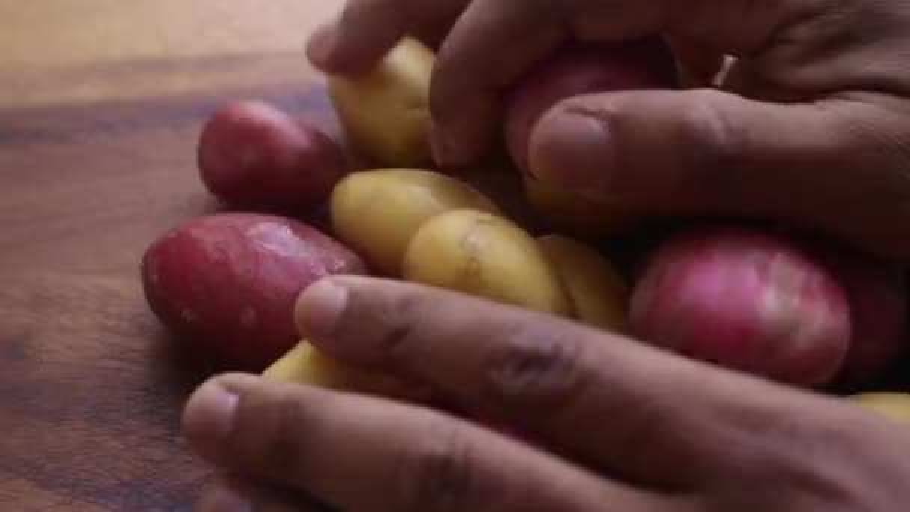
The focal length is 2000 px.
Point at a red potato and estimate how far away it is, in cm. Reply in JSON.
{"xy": [238, 283], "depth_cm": 41.7}
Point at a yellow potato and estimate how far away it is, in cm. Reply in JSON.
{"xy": [484, 261], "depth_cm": 39.6}
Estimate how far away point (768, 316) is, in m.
0.375
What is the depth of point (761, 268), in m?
0.383
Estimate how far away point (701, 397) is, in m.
0.359
